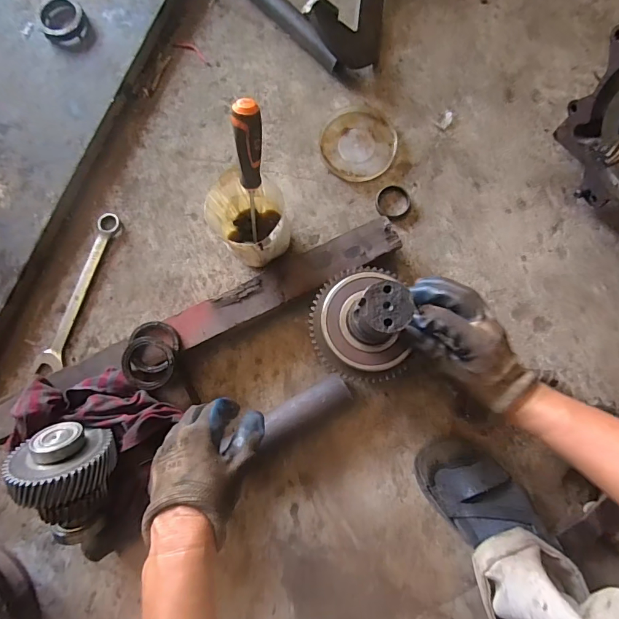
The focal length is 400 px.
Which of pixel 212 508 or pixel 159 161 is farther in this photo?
pixel 159 161

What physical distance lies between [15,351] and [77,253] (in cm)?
16.4

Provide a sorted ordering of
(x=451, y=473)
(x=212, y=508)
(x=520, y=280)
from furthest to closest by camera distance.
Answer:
(x=520, y=280), (x=451, y=473), (x=212, y=508)

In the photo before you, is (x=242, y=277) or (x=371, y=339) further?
(x=242, y=277)

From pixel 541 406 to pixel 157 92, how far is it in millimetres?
683

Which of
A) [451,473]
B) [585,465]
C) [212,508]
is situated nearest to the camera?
[212,508]

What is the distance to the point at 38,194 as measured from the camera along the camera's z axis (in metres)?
0.58

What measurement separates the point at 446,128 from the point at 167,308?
50.5cm

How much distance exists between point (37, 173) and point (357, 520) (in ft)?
2.20

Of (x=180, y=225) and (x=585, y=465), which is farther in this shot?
(x=180, y=225)

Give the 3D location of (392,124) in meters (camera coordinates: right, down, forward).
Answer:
(0.127, -0.284, 0.608)

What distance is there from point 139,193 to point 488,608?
0.70m

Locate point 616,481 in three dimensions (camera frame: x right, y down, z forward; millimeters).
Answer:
(259, 145, 334)

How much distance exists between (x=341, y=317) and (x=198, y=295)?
253 millimetres

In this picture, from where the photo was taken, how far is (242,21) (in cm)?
64.8

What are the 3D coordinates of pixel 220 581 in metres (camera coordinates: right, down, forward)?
(-0.119, 0.362, 0.527)

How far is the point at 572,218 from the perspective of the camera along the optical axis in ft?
1.92

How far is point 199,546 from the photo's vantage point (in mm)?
300

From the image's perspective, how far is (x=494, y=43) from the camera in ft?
2.06

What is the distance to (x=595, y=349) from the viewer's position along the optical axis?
556mm

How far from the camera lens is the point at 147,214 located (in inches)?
23.62

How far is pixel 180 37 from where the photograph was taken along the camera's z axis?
0.64 m

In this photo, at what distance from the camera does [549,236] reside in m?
0.58
